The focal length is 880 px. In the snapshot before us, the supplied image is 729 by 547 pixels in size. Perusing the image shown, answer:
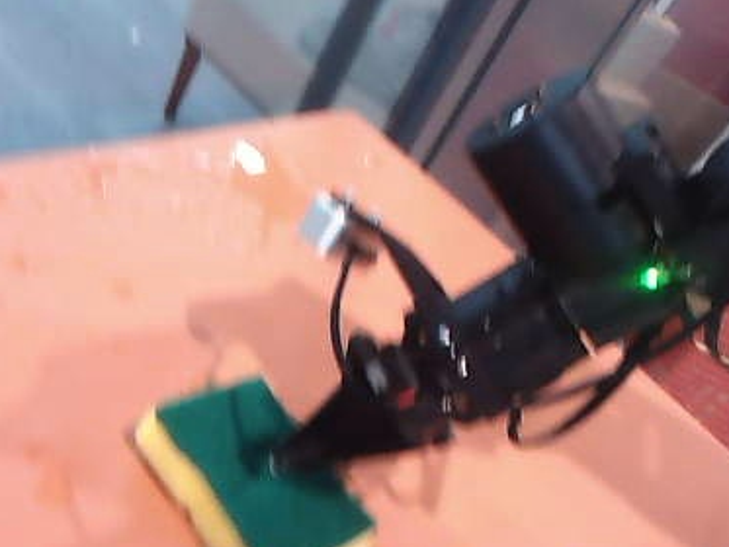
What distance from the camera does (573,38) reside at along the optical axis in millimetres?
994

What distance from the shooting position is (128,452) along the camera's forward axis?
1.372 feet

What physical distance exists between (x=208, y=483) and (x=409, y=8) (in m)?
0.543

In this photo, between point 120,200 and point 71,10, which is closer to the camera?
point 120,200

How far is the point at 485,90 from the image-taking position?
905 millimetres

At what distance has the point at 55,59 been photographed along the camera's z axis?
1.895m

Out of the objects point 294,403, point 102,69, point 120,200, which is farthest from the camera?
point 102,69

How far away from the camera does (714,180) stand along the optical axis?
34.4cm

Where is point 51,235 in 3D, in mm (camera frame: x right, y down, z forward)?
(-178, -22, 503)

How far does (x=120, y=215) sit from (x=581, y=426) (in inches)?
12.85

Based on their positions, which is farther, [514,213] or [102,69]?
[102,69]

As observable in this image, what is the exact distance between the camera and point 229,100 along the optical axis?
205.2 centimetres

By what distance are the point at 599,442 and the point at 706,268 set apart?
10.32 inches

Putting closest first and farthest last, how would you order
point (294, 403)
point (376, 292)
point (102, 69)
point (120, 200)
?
point (294, 403) → point (120, 200) → point (376, 292) → point (102, 69)

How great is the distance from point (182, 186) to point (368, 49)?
32.6 centimetres

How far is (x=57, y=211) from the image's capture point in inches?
20.43

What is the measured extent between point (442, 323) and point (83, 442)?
0.177 metres

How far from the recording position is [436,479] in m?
0.493

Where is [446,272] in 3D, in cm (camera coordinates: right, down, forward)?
(6.1, -0.1, 65.6)

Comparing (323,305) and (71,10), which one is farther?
(71,10)

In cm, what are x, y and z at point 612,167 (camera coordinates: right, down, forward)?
(9.4, -4.0, 34.0)

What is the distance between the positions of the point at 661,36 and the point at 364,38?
1368 millimetres

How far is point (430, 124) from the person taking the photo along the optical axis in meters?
0.848
